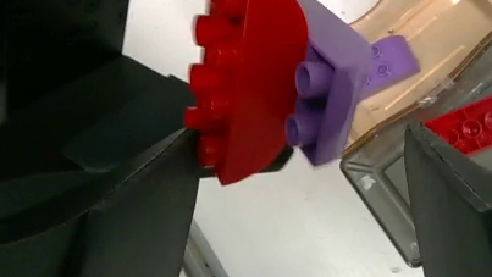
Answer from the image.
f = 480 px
Facing the lens head-on, would the purple lego seen at (332, 71) be off to your right or left? left
Splitting the image down the middle and listing items per half, on which half's list, right or left, does the purple lego seen at (332, 71) not appear? left
Suppose you trimmed away the left half of the picture. Would most of the tan tray seen at (448, 0) remain? yes
